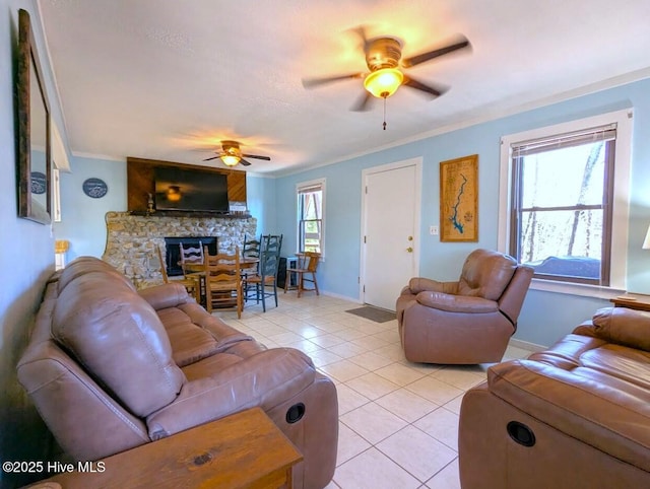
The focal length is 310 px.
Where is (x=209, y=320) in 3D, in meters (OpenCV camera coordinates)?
(-0.78, 0.51, 2.11)

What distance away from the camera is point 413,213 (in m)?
3.98

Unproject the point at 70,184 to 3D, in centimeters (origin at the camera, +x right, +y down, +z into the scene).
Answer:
(-386, -92, 471)

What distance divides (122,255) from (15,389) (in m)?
4.72

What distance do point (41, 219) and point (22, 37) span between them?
0.76 metres

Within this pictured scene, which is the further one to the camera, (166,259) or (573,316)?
(166,259)

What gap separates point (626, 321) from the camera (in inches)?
67.5

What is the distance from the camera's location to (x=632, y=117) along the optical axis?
2354mm

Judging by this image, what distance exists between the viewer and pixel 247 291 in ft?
17.1

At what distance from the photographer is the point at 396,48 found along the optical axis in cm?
195

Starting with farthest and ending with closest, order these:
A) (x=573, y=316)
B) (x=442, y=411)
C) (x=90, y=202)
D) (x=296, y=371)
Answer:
(x=90, y=202), (x=573, y=316), (x=442, y=411), (x=296, y=371)

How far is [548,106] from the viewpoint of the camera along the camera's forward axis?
9.19ft

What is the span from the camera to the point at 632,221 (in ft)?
7.73

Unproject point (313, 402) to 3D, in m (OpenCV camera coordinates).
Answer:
(-0.04, 0.61, 1.20)

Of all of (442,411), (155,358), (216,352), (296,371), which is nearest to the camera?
(155,358)

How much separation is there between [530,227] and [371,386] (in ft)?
7.06

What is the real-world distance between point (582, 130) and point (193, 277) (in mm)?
4581

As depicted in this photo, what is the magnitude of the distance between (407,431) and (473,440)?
0.73 metres

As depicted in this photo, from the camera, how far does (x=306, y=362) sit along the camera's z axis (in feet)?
3.91

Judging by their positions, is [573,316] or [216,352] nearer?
[216,352]

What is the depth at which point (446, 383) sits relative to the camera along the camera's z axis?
2346 mm

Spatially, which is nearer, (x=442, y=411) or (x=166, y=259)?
(x=442, y=411)

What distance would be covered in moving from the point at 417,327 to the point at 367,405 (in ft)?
2.54
